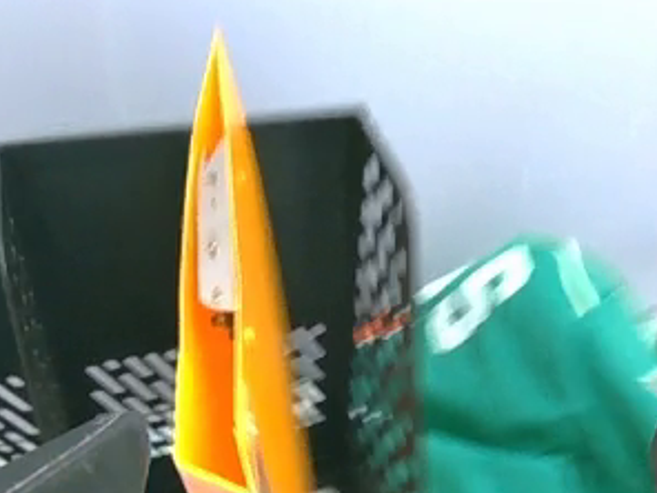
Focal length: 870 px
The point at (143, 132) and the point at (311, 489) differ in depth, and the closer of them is the point at (143, 132).
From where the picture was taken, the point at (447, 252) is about 64.2 cm away.
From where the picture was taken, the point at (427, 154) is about 58.6 cm away.
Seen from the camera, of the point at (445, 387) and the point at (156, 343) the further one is the point at (445, 387).
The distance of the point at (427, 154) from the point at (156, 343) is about 22.6 cm.
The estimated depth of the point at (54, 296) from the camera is 43.3 cm.
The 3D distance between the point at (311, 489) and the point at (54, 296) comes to 22.3 cm.
